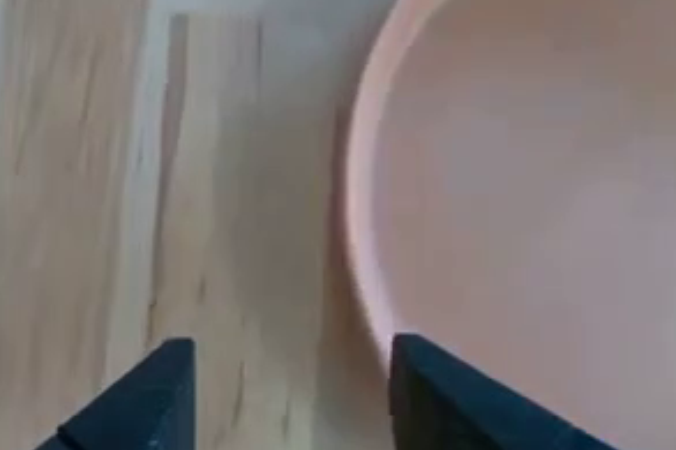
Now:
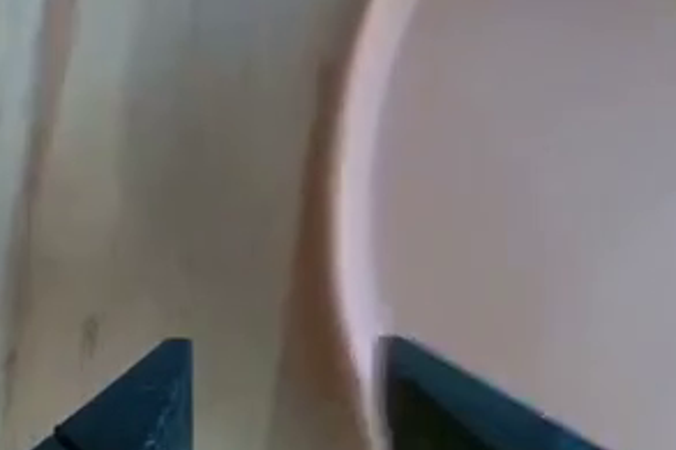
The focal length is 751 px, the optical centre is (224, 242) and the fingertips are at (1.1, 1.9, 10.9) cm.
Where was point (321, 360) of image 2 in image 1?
[348, 313]
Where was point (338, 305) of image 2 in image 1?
[355, 281]
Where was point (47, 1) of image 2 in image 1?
[166, 99]
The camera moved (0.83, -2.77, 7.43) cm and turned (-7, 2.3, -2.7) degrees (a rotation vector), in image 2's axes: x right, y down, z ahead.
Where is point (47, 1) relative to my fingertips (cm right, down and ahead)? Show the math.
Same point in image 1: (166, 99)
Lens distortion: small
Corrected for the turn = (166, 99) rotated by (7, -2.3, 2.7) degrees = (142, -3)
Disparity in x = 142 - 47 = 95 px
Pixels from centre = 142 - 224 = -82 px
Depth = (focal length × move right - pixels from centre × move ahead) / disparity = (751 × 0.83 - (-82) × 7.43) / 95 = (623.33 - (-609.26)) / 95 = 1232.59 / 95 = 13.0 cm
Right of the camera = (x - centre x) × depth / focal length = (47 - 224) × 13.0 / 751 = -3.1 cm
Down from the camera = (y - centre y) × depth / focal length = (1 - 242) × 13.0 / 751 = -4.2 cm
From the fingertips = (right, down, depth) - fingertips = (-3.1, -4.2, 13.0) - (1.1, 1.9, 10.9) = (-4.2, -6.1, 2.1) cm
Between the fingers? no
